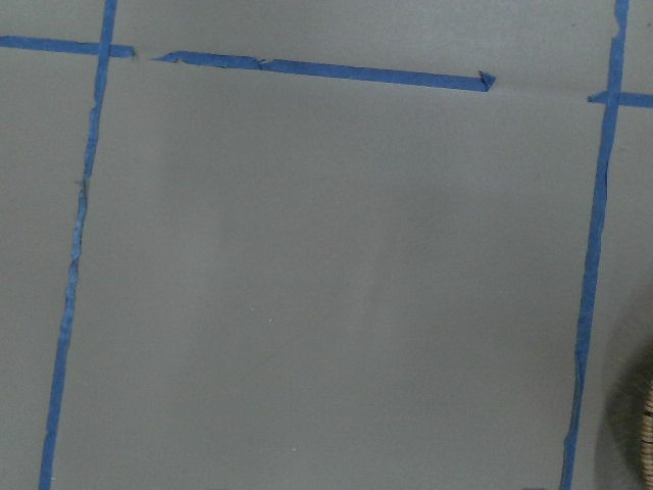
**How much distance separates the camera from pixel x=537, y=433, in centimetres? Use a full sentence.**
The distance between the lens and pixel x=537, y=433 is 34.8 centimetres.

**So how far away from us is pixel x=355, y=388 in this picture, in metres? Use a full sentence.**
In camera coordinates, pixel x=355, y=388 has a depth of 0.359 metres.

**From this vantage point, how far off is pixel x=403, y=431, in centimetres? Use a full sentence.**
Along the camera's viewing axis, pixel x=403, y=431 is 35.6 centimetres out.

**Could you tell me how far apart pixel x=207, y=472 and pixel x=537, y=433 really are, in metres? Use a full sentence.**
distance from pixel x=207, y=472 to pixel x=537, y=433 is roughly 0.252 metres

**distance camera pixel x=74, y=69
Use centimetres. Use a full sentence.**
The distance between the lens and pixel x=74, y=69 is 38.1 centimetres.

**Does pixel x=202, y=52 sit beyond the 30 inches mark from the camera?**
no

